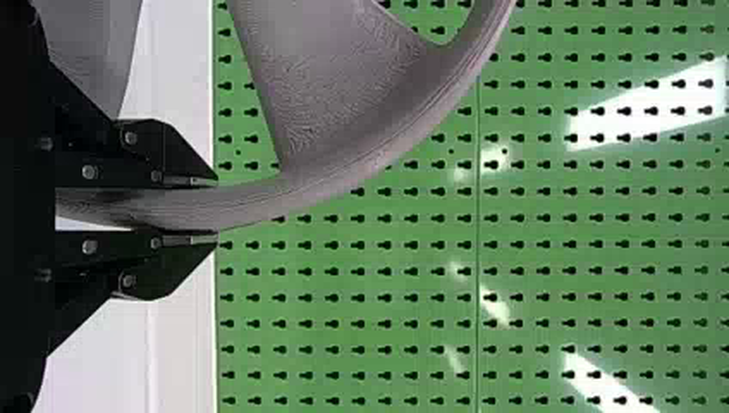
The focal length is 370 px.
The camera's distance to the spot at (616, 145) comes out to 69 centimeters.
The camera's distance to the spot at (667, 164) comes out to 69 centimeters.
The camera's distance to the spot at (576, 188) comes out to 69 centimeters.
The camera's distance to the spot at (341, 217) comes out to 70 centimeters.
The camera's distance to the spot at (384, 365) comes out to 70 centimeters.
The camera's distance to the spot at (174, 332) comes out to 61 centimeters.
